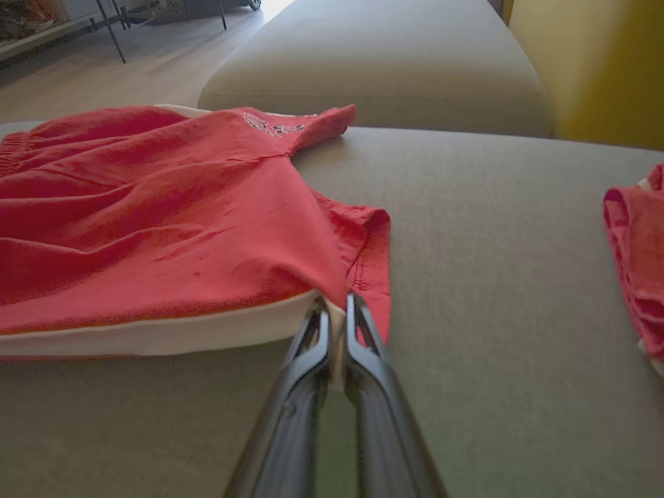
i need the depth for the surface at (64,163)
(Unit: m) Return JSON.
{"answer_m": 0.219}
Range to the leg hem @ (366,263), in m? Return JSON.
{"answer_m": 0.182}
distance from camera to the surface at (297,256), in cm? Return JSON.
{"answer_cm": 14.1}
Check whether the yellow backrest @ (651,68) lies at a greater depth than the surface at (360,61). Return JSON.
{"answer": false}
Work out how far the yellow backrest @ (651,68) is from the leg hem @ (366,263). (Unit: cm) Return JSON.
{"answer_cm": 45.0}
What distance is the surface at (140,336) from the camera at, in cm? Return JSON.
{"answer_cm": 13.8}
